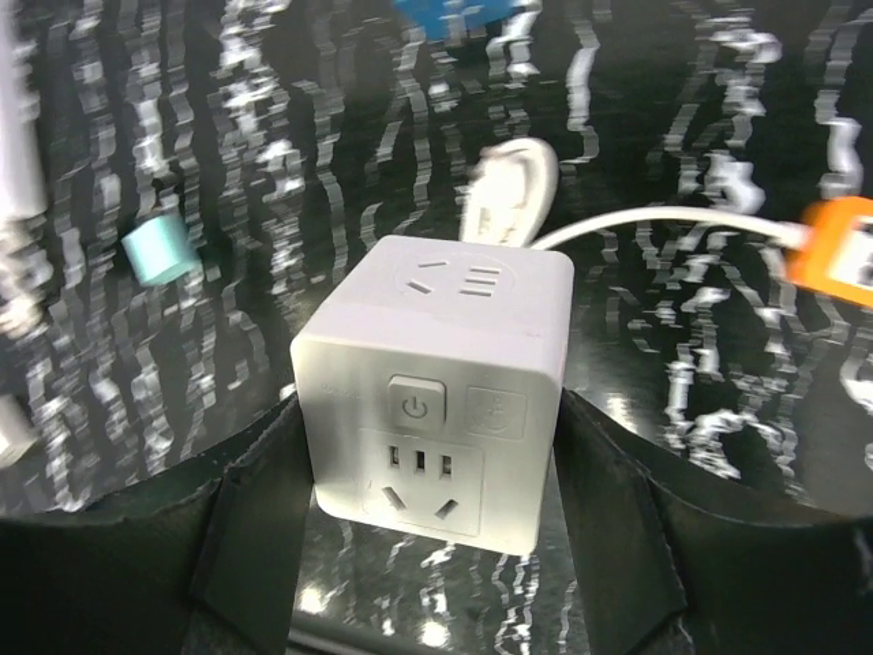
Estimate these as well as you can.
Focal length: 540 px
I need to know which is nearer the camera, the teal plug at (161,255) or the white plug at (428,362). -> In the comparison between the teal plug at (161,255) and the white plug at (428,362), the closer to the camera is the white plug.
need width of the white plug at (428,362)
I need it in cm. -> The white plug at (428,362) has a width of 5.6 centimetres.
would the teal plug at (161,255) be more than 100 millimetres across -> no
